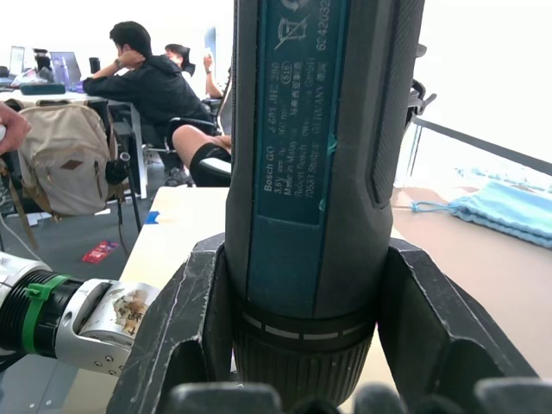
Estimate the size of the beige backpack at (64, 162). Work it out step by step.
True span: about 39.9 cm
Edges: (60, 105), (69, 216)
Span in pixels = sqrt((69 - 60)^2 + (216 - 105)^2) = 111 px
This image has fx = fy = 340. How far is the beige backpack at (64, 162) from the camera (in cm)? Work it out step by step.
Depth = focal length * true span / span in pixels = 340 * 39.9 / 111 = 122.2 cm
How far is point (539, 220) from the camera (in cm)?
57.2
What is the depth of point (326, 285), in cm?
6.9
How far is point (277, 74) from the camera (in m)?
0.06
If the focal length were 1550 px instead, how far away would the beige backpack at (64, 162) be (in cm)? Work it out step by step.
Depth = focal length * true span / span in pixels = 1550 * 39.9 / 111 = 557.2 cm
